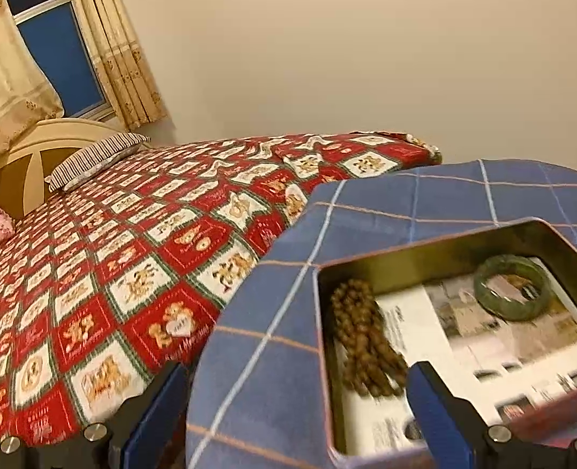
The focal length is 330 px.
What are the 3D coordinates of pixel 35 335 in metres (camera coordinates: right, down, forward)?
(-0.364, 0.129, 0.352)

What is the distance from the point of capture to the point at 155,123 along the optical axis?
214.5 centimetres

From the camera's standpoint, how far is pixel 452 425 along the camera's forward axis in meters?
0.072

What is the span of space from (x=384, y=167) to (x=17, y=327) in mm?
676

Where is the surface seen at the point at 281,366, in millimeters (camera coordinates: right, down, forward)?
(-5, 93, 220)

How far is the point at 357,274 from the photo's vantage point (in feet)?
0.812

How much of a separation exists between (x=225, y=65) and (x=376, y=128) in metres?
1.177

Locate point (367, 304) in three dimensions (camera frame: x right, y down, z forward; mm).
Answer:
(55, 48, 222)

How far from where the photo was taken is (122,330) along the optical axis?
319 millimetres

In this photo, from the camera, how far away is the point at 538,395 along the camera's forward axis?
141 mm

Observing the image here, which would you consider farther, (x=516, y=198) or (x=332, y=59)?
(x=332, y=59)

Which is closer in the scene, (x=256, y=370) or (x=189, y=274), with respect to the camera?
(x=256, y=370)

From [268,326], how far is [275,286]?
0.050 metres

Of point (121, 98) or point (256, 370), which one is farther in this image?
point (121, 98)

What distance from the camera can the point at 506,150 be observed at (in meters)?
1.160

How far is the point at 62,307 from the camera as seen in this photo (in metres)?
0.387

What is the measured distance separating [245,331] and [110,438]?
197 millimetres

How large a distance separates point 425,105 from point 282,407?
147.5cm

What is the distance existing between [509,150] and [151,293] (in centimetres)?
142.2

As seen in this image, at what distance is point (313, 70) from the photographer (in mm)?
1628

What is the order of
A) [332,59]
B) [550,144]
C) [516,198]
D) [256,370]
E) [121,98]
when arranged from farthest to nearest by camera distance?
[121,98] > [332,59] > [550,144] > [516,198] > [256,370]

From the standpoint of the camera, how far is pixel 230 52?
1936 millimetres

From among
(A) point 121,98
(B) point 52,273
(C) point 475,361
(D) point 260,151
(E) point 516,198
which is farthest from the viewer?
(A) point 121,98
